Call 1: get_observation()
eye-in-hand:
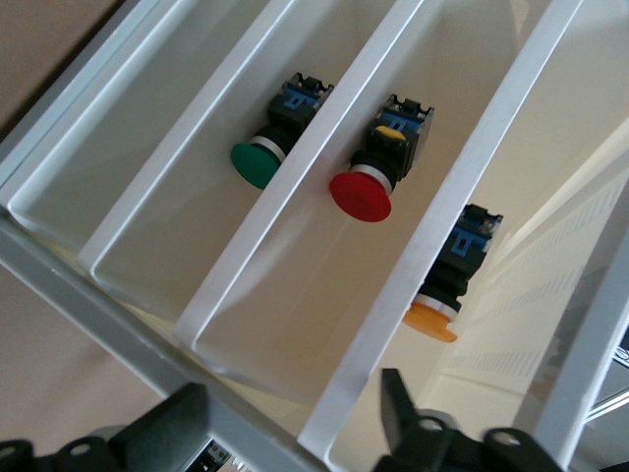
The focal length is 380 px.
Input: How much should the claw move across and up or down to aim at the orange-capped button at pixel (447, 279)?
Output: Right by 78mm and up by 38mm
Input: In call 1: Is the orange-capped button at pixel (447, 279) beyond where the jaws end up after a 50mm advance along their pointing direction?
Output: No
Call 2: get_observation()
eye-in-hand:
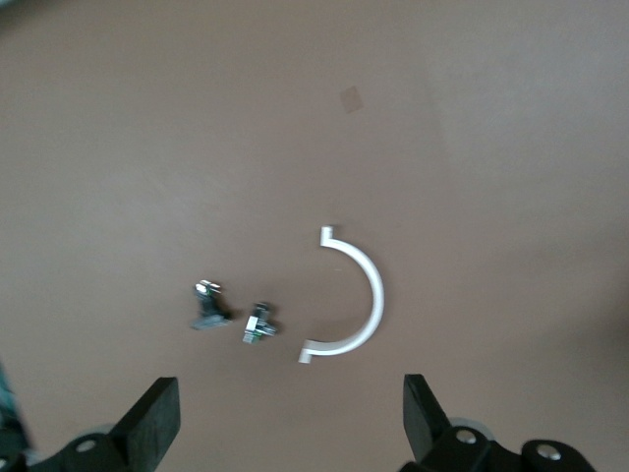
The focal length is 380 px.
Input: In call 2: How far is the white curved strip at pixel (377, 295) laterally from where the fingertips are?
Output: Right by 89mm
